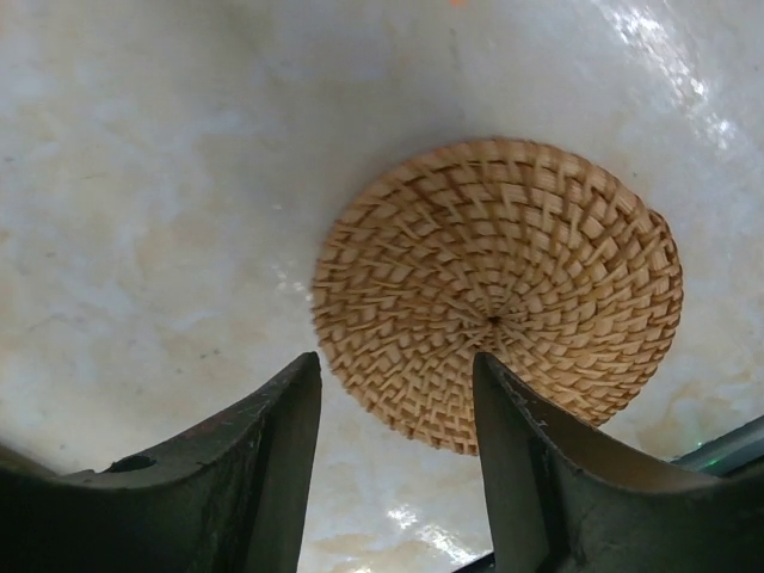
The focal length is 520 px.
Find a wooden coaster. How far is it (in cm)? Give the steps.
Position in the image: (497, 253)
Edges: (317, 335), (676, 248)
Size in pixels = sqrt((676 - 317)**2 + (335 - 248)**2) = 369 px
Actual size ~ 10.6 cm
Distance from the camera = focal length * actual size / size in pixels = 520 * 10.6 / 369 = 14.9 cm
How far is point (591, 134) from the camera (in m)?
0.13
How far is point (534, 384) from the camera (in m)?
0.16
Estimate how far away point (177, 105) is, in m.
0.14
